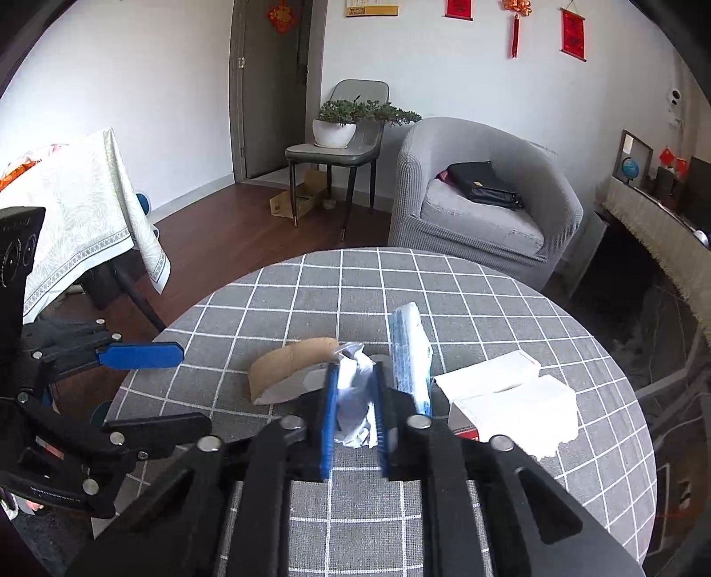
1. Distance from camera: which is greater, the point at 325,448 or the point at 337,237?
point at 337,237
2. Looking at this photo, what's the depth of the point at 263,381 (cm)? Leave out the unit.
15.0
3. depth check: the point at 529,284 beyond the point at 483,438?
Yep.
4. How much distance separates the camera from the point at 267,167 (cm)? Leave out the unit.
223.7
